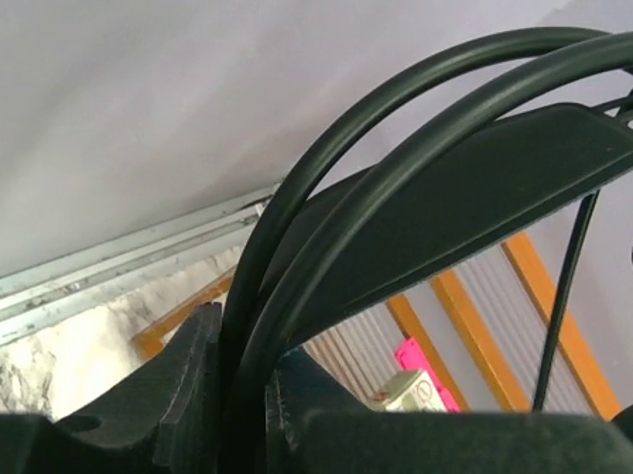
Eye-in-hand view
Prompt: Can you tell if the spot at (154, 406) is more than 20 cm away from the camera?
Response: No.

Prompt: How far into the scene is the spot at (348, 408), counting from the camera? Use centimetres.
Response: 7.7 cm.

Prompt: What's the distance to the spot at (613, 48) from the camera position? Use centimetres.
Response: 10.4 cm.

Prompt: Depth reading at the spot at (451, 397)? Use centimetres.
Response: 50.4 cm.

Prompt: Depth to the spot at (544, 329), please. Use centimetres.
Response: 41.4 cm.

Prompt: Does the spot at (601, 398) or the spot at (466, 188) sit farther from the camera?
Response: The spot at (601, 398).

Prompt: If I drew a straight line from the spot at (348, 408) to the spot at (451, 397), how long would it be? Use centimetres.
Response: 45.8 cm.

